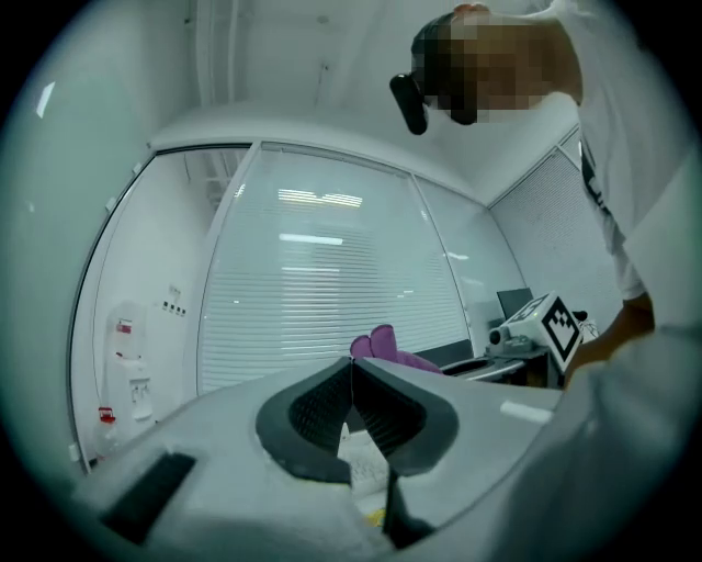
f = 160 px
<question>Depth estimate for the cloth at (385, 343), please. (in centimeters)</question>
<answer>14.1 cm.</answer>
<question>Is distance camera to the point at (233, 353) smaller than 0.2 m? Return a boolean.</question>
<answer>False</answer>
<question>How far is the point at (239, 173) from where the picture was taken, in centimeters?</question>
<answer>73.2 cm.</answer>
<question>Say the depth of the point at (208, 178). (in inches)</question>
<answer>64.3 in.</answer>
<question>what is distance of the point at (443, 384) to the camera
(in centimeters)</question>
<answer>5.7 cm.</answer>
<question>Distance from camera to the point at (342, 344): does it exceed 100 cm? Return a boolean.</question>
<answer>False</answer>
